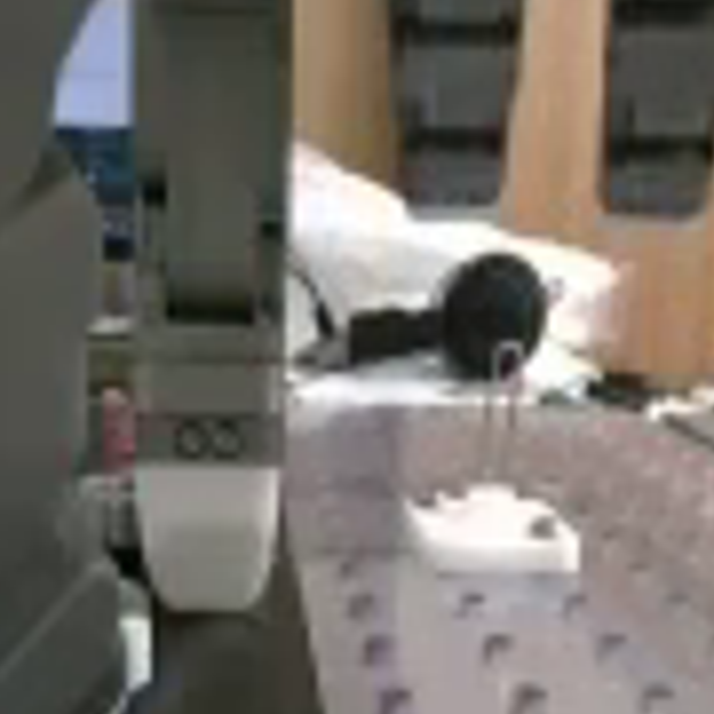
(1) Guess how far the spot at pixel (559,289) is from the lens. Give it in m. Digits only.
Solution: 1.23
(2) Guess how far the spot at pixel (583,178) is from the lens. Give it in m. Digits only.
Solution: 2.83
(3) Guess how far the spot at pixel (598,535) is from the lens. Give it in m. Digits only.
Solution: 0.30
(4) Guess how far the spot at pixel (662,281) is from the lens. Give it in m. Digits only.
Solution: 2.87
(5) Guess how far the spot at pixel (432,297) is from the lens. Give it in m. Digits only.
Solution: 1.22
